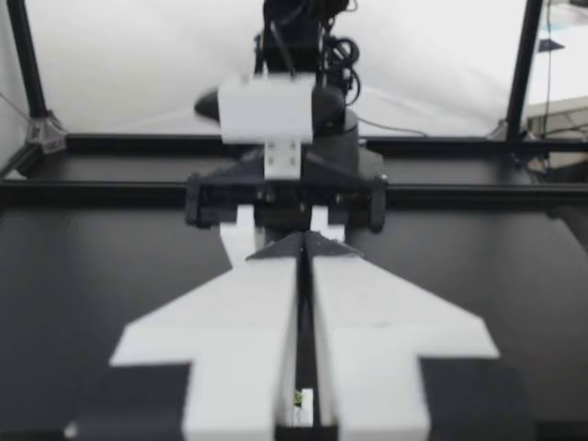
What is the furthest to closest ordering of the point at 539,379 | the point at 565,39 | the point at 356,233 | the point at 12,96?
the point at 565,39, the point at 12,96, the point at 356,233, the point at 539,379

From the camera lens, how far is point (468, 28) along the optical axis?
2.937 feet

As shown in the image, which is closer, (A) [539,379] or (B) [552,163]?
(A) [539,379]

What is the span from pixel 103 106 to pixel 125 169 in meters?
0.21

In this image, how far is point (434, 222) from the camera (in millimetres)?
723

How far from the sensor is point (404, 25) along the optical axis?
924mm

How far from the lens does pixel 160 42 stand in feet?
3.27

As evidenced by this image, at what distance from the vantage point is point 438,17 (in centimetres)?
90.2

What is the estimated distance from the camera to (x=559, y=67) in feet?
4.01

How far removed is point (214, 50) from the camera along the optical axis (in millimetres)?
1028

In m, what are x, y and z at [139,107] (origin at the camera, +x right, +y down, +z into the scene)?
(-0.305, -0.195, 1.034)

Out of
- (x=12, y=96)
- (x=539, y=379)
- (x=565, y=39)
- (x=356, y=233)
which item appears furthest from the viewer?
(x=565, y=39)

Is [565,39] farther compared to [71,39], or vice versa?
[565,39]

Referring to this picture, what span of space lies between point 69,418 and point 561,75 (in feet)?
3.57

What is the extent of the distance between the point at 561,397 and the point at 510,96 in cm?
54.2

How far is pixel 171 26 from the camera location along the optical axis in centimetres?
99.1

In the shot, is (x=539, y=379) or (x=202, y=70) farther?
(x=202, y=70)

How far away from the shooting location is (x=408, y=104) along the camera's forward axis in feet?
3.23

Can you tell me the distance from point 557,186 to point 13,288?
2.190 ft

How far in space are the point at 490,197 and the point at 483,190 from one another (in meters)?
0.01

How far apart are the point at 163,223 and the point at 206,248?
8.4cm

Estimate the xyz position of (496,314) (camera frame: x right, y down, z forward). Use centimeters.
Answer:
(17.9, 9.5, 57.1)

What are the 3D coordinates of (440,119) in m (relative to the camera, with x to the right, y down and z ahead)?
(0.213, -0.163, 0.976)
